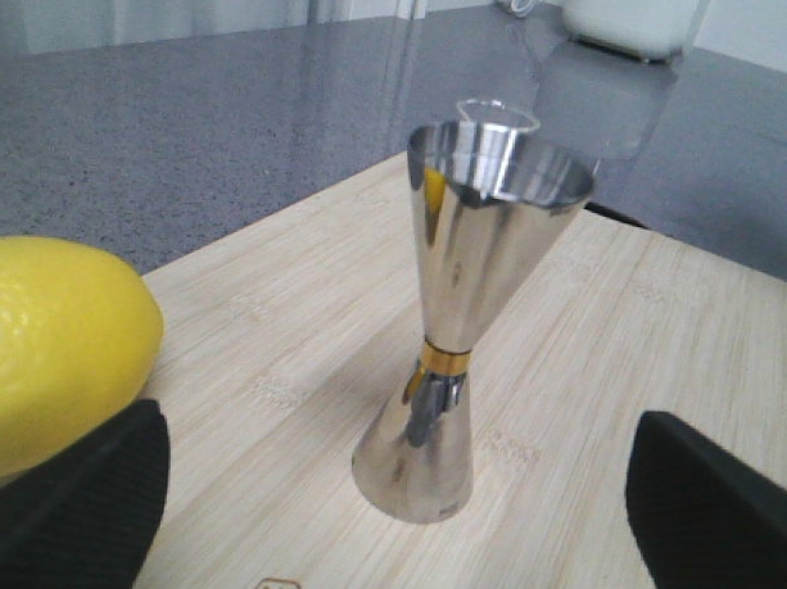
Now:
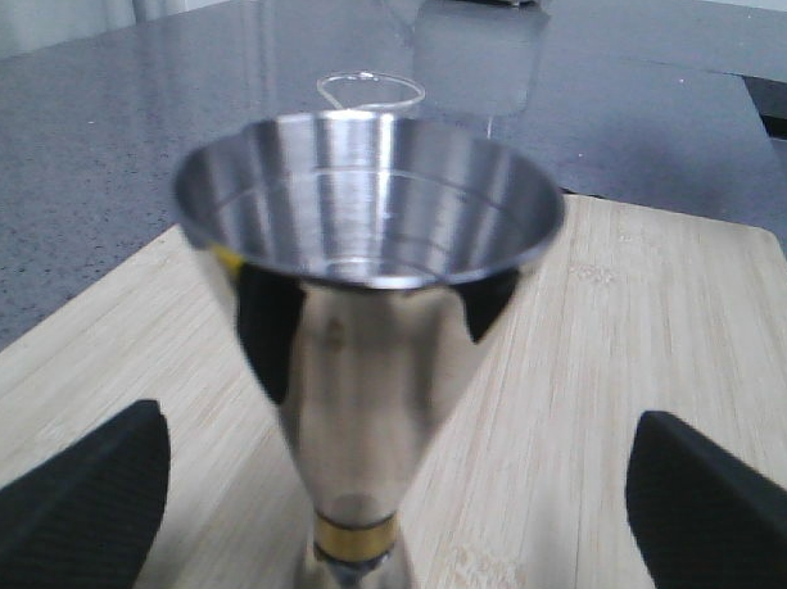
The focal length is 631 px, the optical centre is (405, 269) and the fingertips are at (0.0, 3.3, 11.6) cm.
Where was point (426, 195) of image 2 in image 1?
[524, 177]
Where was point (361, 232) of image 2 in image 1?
[485, 191]
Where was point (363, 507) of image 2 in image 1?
[453, 337]
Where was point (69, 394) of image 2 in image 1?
[252, 280]
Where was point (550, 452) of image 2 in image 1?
[576, 394]
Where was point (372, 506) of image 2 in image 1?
[459, 338]
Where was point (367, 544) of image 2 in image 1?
[450, 365]
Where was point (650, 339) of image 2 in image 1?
[678, 345]
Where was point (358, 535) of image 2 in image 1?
[446, 358]
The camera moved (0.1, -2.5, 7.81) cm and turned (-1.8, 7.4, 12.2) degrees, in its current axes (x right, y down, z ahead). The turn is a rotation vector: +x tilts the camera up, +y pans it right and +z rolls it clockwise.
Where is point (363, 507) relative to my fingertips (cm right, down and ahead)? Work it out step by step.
Match in image 1: (453, 337)
Lens distortion: small
With the camera's turn undone = (453, 337) rotated by (1.8, -7.4, -12.2) degrees = (383, 314)
Disparity in y = 314 - 507 = -193 px
Pixels from centre = 314 - 269 = 45 px
Depth = (focal length · move down - pixels from centre · move ahead) / disparity = (631 · (-2.5) - 45 · 7.81) / (-193) = (-1577.5 - 351.45) / (-193) = -1928.95 / (-193) = 10.0 cm
Right of the camera = (x - centre x) · depth / focal length = (363 - 405) · 10.0 / 631 = -0.7 cm
Down from the camera = (y - centre y) · depth / focal length = (507 - 269) · 10.0 / 631 = 3.8 cm
From the fingertips = (right, down, depth) - fingertips = (-0.7, 3.8, 10.0) - (0.0, 3.3, 11.6) = (-0.7, 0.5, -1.6) cm
Between the fingers? yes
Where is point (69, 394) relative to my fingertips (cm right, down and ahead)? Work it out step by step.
Match in image 1: (252, 280)
Lens distortion: small
With the camera's turn undone = (252, 280) rotated by (1.8, -7.4, -12.2) degrees = (167, 303)
Disparity in x = 167 - 69 = 98 px
Pixels from centre = 167 - 405 = -238 px
Depth = (focal length · move right - pixels from centre · move ahead) / disparity = (631 · 0.1 - (-238) · 7.81) / 98 = (63.1 - (-1858.78)) / 98 = 1921.88 / 98 = 19.6 cm
Right of the camera ≈ -10.3 cm
Down from the camera ≈ 3.8 cm
From the fingertips = (right, down, depth) - fingertips = (-10.3, 3.8, 19.6) - (0.0, 3.3, 11.6) = (-10.3, 0.5, 8.0) cm
Between the fingers? no
